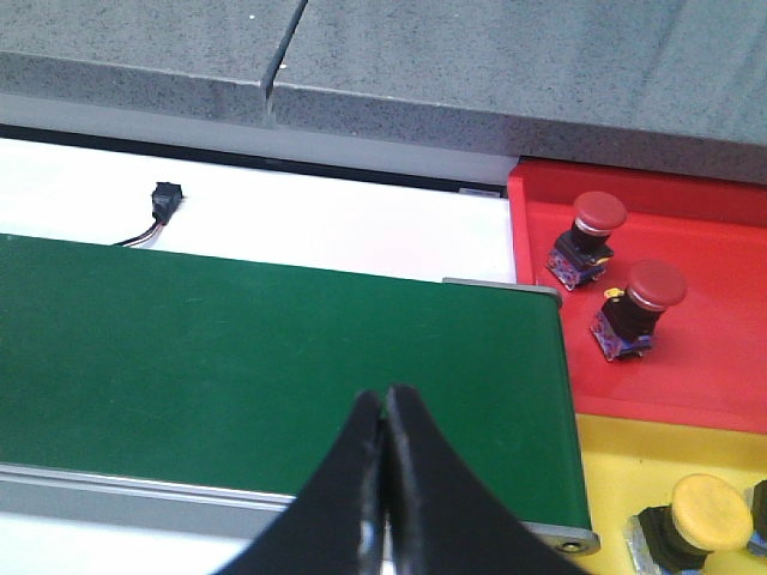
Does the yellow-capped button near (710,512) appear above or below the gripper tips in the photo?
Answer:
In the photo, the yellow-capped button near (710,512) is below the gripper tips.
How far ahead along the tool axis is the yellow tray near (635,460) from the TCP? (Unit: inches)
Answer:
That'd be 8.5 in.
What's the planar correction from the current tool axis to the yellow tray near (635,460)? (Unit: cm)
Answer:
Move 16.3 cm right and 17.7 cm down.
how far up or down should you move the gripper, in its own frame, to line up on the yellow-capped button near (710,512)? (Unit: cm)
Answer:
You'd move 14.0 cm down.
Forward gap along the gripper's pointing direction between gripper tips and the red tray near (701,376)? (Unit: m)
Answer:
0.273 m more.
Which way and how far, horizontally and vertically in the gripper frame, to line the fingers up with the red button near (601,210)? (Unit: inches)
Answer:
You'd move 6.3 in right and 1.4 in down.
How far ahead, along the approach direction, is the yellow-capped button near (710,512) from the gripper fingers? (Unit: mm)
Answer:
Around 129 mm to go.
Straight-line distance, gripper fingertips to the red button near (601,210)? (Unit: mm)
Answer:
roughly 359 mm
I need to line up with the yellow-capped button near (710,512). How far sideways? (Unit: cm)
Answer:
Best guess: 15.9 cm right.
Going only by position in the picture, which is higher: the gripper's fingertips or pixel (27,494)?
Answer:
The gripper's fingertips are higher in the picture.
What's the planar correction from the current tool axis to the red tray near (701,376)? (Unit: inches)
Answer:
Move 9.1 in right and 5.8 in down.
